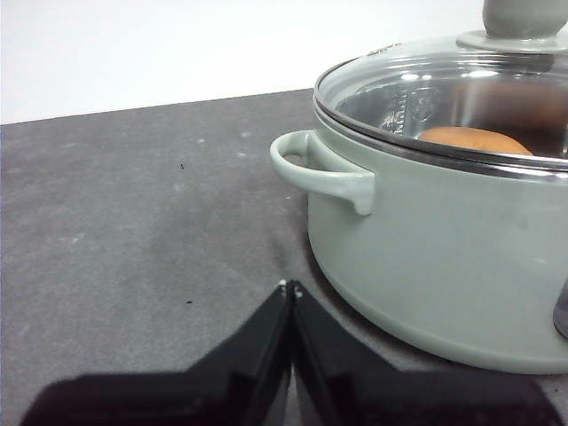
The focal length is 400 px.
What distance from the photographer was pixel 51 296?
1.043ft

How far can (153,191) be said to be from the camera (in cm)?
46.0

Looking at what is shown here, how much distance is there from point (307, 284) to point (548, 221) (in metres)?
0.186

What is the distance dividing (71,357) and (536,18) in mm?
346

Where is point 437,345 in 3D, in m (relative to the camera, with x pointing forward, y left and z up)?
(0.230, -0.083, -0.075)

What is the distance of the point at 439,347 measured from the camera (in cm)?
22.9

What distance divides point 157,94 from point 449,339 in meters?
0.671

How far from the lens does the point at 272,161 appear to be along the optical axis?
22.4 cm

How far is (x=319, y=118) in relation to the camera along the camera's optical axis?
0.801ft

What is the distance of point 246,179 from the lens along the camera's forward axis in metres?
0.473

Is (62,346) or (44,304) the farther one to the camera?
(44,304)

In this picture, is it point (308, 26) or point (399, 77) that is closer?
point (399, 77)

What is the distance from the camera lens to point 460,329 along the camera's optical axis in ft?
0.700

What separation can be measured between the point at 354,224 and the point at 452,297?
63 millimetres

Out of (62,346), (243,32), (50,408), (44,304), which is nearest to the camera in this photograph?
(50,408)

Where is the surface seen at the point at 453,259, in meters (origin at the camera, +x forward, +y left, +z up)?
(0.195, -0.078, -0.022)

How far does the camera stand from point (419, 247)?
203 millimetres

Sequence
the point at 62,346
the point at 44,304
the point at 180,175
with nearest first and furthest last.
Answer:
the point at 62,346
the point at 44,304
the point at 180,175

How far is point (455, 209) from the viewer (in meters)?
0.182

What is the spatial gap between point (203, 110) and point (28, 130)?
0.915 feet

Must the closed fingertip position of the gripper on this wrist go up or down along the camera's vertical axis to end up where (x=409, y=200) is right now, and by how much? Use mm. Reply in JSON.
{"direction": "up", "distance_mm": 33}

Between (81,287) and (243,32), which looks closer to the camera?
(81,287)

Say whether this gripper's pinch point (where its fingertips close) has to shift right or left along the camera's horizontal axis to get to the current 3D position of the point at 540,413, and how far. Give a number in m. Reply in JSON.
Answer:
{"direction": "right", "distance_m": 0.033}

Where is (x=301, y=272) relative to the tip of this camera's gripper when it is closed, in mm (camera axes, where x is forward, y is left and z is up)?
(199, -9, -21)

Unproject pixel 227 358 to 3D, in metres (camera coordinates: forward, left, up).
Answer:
(0.083, 0.013, -0.030)

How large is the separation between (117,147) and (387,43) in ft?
1.812

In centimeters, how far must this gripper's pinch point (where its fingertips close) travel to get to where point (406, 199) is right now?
9.1
